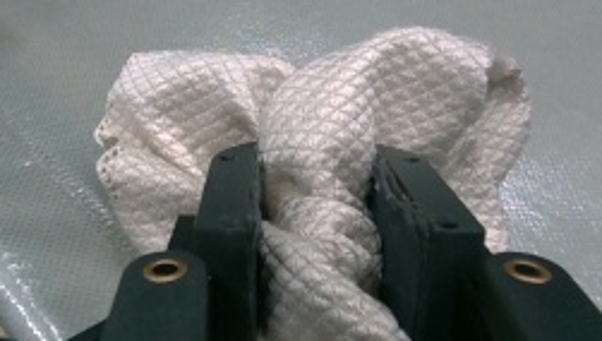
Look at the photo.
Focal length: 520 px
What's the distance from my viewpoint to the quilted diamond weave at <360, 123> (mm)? Estimated at 90 millimeters.
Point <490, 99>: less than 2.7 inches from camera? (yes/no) No.
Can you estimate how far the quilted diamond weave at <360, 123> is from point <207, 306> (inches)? My estimate is 1.7 inches.
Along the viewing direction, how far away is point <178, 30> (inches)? Maybe 8.0 inches.
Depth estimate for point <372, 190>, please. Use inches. 3.5 inches from the camera.
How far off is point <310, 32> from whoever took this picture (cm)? Its depth is about 21.8 centimeters.
